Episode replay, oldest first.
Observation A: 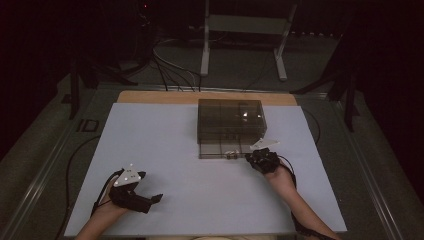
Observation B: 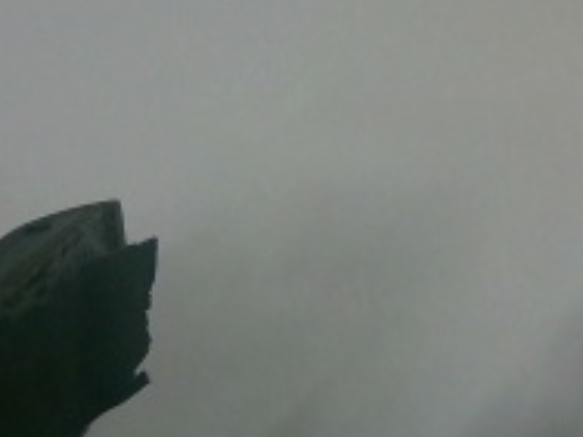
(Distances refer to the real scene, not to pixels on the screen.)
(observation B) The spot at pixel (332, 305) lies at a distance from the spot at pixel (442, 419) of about 3.2 cm.
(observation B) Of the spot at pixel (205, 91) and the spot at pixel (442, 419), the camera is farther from the spot at pixel (205, 91).
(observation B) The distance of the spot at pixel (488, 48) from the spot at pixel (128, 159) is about 9.9 cm.
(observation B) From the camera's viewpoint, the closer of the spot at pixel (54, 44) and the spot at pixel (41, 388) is the spot at pixel (41, 388).
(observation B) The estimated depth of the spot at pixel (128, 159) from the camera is 16.3 cm.
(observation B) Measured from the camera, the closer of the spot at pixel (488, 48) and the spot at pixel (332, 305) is the spot at pixel (332, 305).
